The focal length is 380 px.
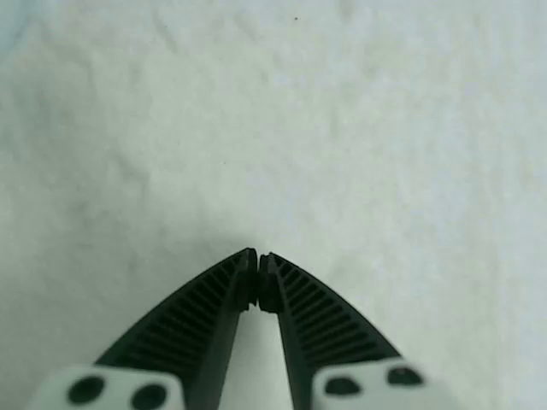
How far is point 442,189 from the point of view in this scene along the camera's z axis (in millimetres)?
168

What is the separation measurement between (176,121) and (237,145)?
0.094 feet

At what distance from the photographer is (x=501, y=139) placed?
17.4 centimetres

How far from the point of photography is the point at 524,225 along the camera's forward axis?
172mm

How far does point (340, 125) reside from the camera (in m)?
0.17

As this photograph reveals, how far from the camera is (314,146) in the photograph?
0.17 metres

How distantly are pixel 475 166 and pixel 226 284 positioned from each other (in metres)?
0.12

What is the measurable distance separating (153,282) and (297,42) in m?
0.12

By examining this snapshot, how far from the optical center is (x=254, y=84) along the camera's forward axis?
173 mm

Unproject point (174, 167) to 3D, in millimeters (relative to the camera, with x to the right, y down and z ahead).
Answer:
(-47, -16, 167)

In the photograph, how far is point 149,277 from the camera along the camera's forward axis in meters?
0.16

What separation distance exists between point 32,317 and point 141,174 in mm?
72

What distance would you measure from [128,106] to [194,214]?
56mm

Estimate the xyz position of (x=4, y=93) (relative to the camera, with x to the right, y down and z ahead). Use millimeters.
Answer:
(-117, -47, 162)

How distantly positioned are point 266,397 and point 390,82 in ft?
0.47

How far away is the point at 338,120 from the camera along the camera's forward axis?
17.0 centimetres

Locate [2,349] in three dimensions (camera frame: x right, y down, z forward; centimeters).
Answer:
(-11.1, 5.8, 15.2)

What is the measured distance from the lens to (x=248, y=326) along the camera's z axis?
0.16 m
